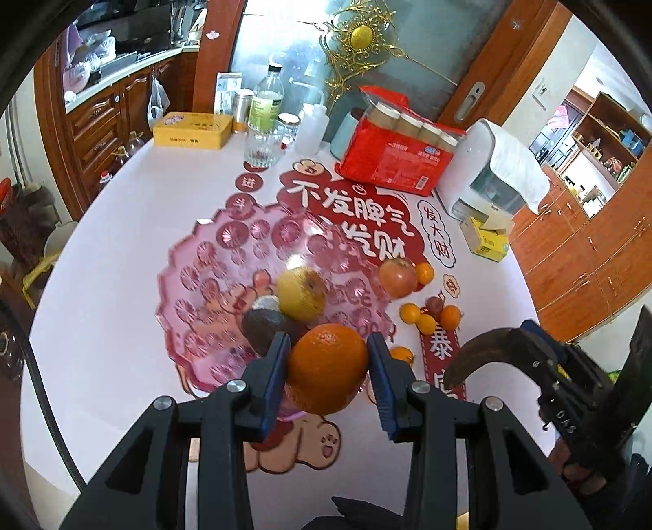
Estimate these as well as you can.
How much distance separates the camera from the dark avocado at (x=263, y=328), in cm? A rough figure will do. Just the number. 26
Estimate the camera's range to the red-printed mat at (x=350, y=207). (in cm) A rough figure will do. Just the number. 50
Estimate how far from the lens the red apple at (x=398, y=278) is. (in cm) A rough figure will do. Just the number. 37
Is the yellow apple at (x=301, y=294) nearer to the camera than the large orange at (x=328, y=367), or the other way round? large orange
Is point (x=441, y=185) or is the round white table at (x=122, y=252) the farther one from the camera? point (x=441, y=185)
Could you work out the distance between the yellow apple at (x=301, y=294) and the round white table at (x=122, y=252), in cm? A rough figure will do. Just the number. 29
